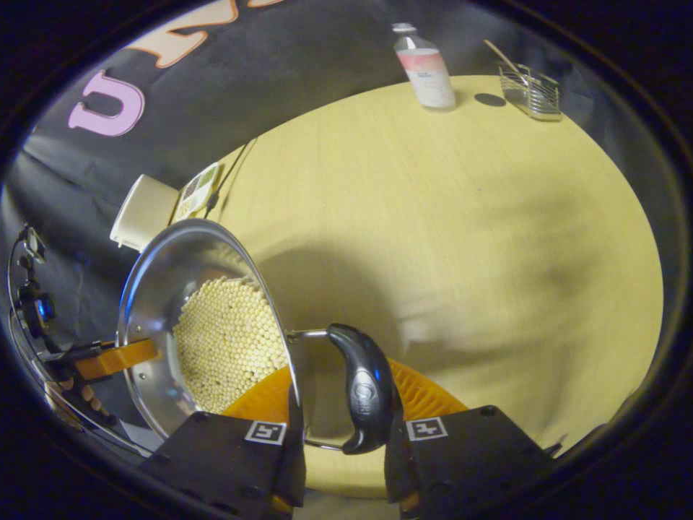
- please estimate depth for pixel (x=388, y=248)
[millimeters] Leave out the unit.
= 243
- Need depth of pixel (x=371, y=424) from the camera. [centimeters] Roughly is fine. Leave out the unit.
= 8
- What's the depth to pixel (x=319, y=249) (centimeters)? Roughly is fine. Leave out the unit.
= 28
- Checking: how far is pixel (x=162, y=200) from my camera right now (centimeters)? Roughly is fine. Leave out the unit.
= 50
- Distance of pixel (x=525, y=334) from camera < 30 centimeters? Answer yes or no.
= Yes.
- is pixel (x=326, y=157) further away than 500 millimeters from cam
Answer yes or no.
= No.
